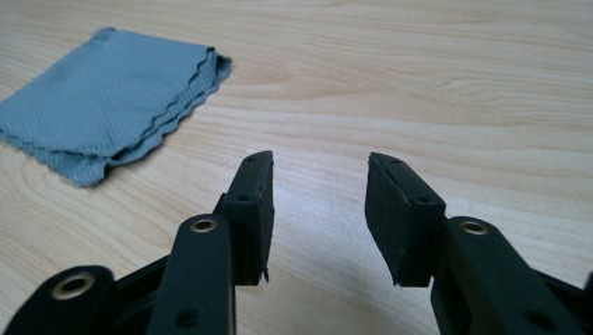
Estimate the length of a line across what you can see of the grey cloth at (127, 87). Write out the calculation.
Actual size ≈ 12.6 cm
Opposite edges: (35, 157), (187, 43)
Apparent size = √((187 - 35)² + (157 - 43)²) = 190 px
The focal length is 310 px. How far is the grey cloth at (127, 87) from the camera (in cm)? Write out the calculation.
Distance = focal length · actual size / apparent size = 310 · 12.6 / 190 = 20.6 cm
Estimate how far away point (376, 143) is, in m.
0.165
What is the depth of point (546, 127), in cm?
15.8
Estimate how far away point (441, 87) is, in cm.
18.4
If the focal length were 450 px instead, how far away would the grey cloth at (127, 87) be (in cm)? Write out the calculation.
Distance = focal length · actual size / apparent size = 450 · 12.6 / 190 = 29.8 cm
